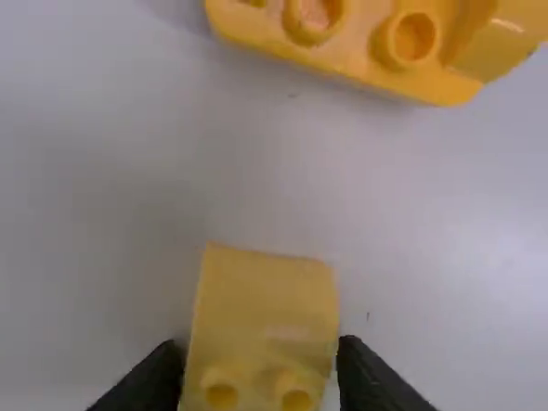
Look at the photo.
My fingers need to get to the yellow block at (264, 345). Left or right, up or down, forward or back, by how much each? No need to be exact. right by 1 mm / up by 18 mm / back by 14 mm
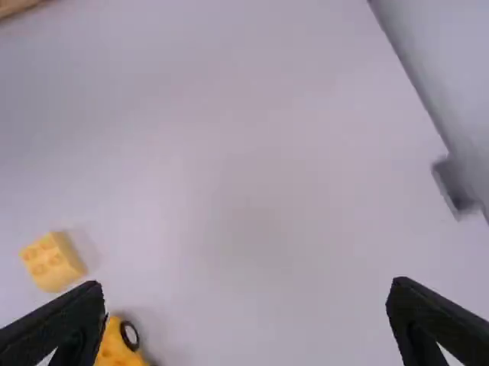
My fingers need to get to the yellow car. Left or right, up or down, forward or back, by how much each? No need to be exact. left by 105 mm / down by 157 mm / forward by 91 mm
